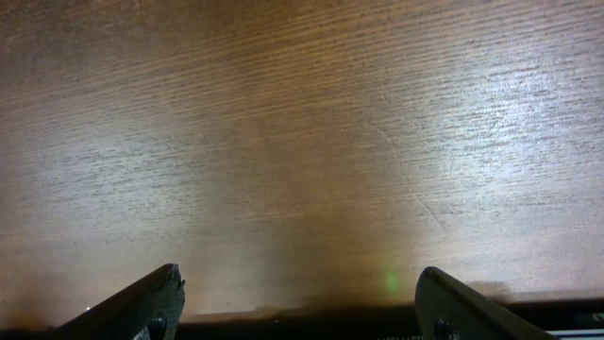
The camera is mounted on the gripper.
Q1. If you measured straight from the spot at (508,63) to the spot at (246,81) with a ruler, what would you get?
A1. About 0.120 metres

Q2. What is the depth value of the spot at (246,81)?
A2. About 0.150 metres

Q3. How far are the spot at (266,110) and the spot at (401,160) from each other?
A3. About 0.079 metres

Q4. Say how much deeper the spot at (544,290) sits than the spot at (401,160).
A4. About 0.065 metres

